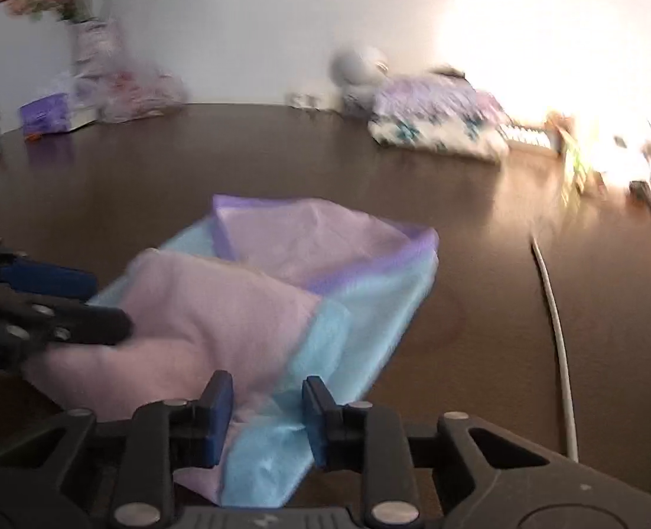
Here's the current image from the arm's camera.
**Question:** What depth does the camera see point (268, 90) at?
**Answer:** 86.9 centimeters

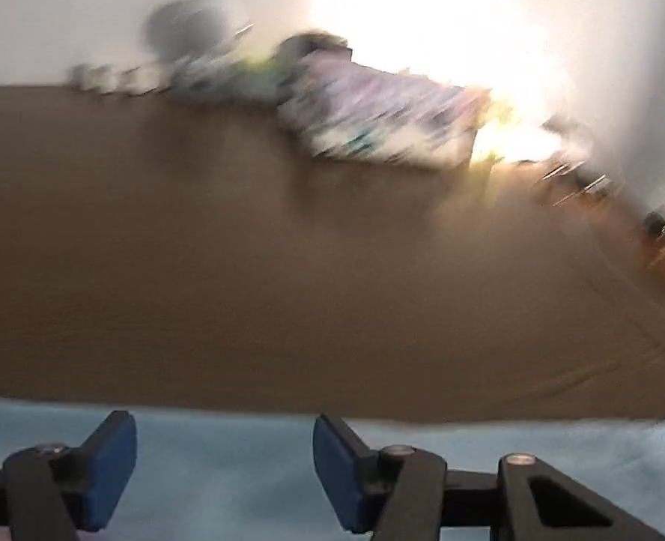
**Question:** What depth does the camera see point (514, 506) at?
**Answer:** 8.2 centimeters

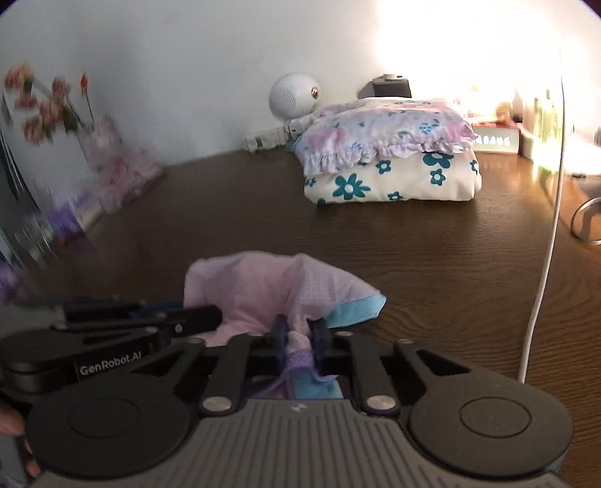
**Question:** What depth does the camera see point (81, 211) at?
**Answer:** 51.8 centimeters

